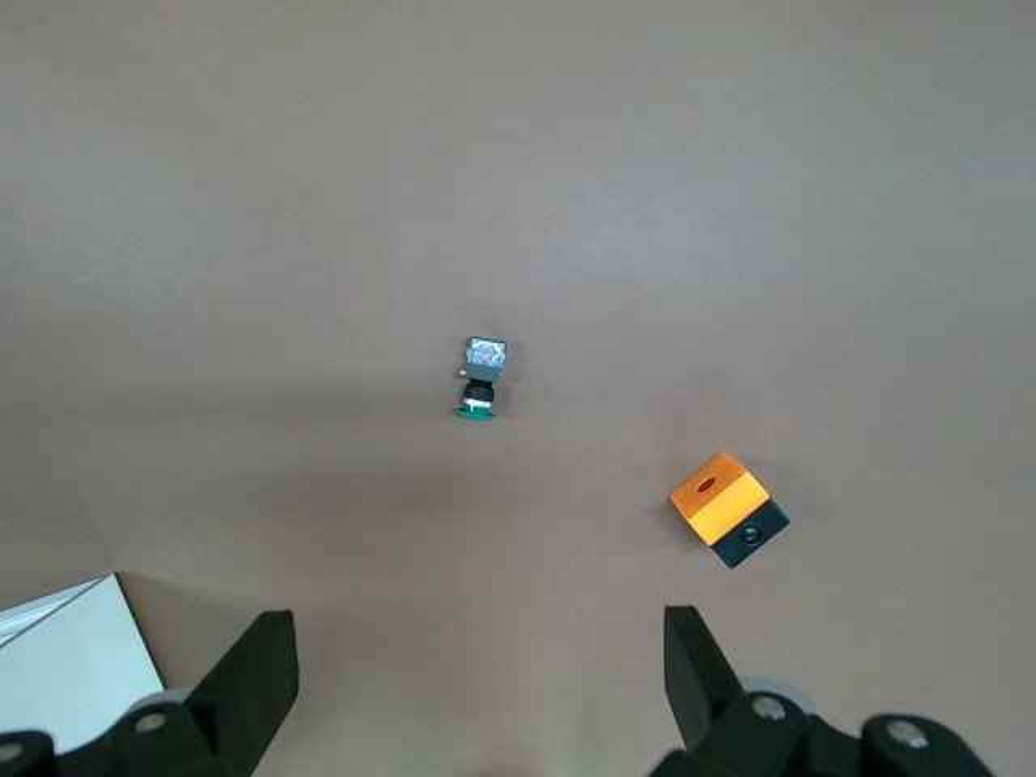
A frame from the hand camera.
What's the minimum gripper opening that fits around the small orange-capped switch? It's about 9.2 cm across.
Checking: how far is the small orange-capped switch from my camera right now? Roughly 56.6 cm from the viewpoint.
